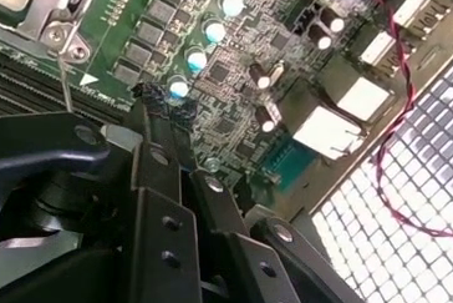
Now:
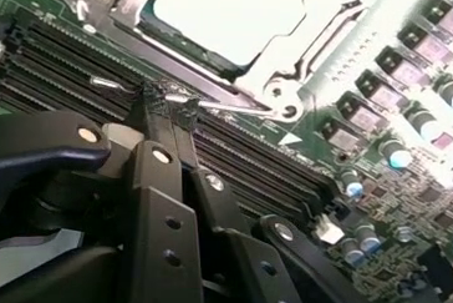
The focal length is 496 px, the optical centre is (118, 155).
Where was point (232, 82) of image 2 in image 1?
[15, 28]
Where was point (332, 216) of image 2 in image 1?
hidden
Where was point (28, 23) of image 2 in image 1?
out of view
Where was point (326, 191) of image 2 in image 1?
hidden
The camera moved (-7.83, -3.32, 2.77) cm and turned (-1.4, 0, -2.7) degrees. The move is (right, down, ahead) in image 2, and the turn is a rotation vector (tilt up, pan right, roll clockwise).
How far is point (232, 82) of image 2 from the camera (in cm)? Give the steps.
Match in image 1: (15, 28)
Lens distortion: small
Corrected for the turn = (15, 28) rotated by (1.4, 0, 2.7) degrees = (21, 10)
Disparity in x = 21 - 232 = -211 px
Pixels from centre = 21 - 118 = -97 px
Depth = (focal length × move right - pixels from centre × move ahead) / disparity = (496 × (-7.83) - (-97) × 2.77) / (-211) = (-3883.68 - (-268.69)) / (-211) = -3614.99 / (-211) = 17.1 cm
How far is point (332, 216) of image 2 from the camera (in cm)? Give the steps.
Match in image 1: hidden, so can't triangulate
Depth by eye ≈ 19.5 cm
